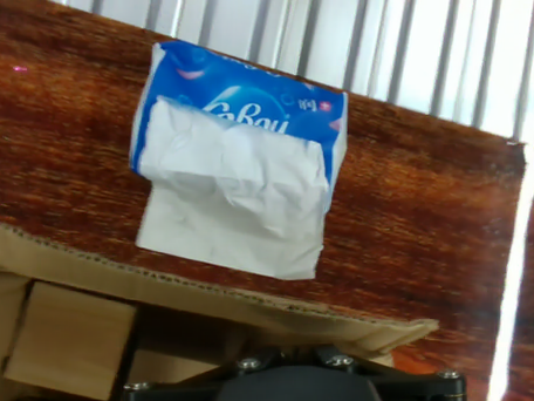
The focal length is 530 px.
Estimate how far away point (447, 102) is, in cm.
45.9
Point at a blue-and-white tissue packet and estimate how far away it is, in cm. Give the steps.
Pixel: (238, 148)
Edges: (132, 137), (332, 186)
Size in the image = √((332 − 132)² + (186 − 137)²) = 206 px
Real size ≈ 14.1 cm
Depth = focal length × real size / size in the image = 530 × 14.1 / 206 = 36.3 cm
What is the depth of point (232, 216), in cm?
39.3
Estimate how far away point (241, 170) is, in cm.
36.6
